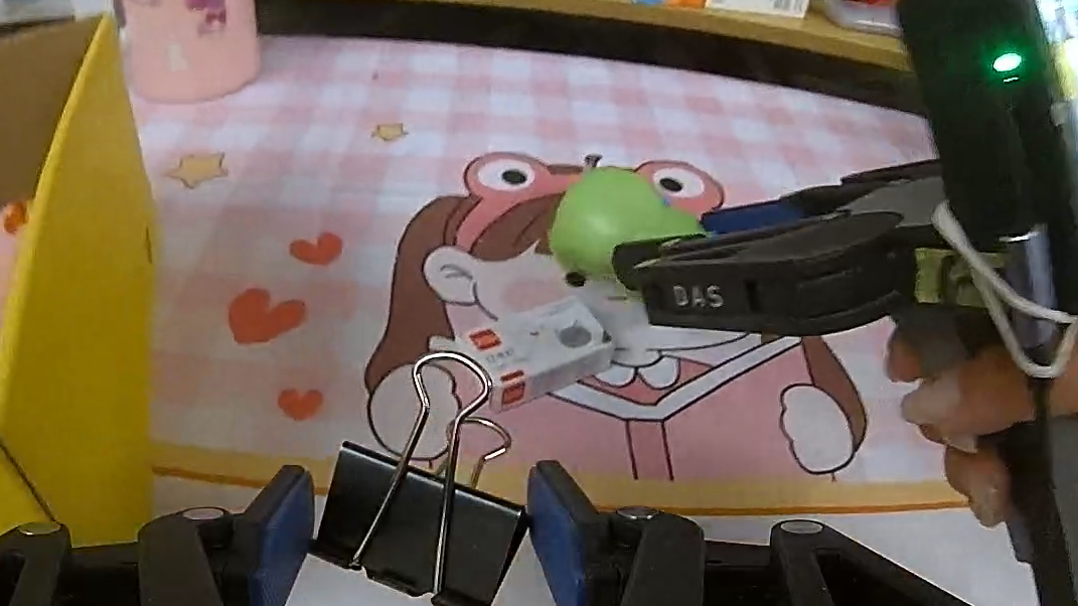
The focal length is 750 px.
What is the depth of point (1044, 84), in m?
0.110
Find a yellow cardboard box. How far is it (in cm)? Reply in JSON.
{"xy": [71, 309], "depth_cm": 18.3}
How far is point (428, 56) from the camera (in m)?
0.500
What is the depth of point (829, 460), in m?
0.260
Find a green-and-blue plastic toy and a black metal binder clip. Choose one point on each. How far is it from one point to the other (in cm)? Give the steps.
Green-and-blue plastic toy: pixel (600, 218), depth ≈ 29.8 cm
Black metal binder clip: pixel (421, 536), depth ≈ 13.7 cm
Offset across the image ≈ 10.4 cm
Depth offset = 29.8 − 13.7 = 16.1 cm
Total distance = √(offset across the image² + depth offset²) = √(10.4² + 16.1²) = 19.2 cm
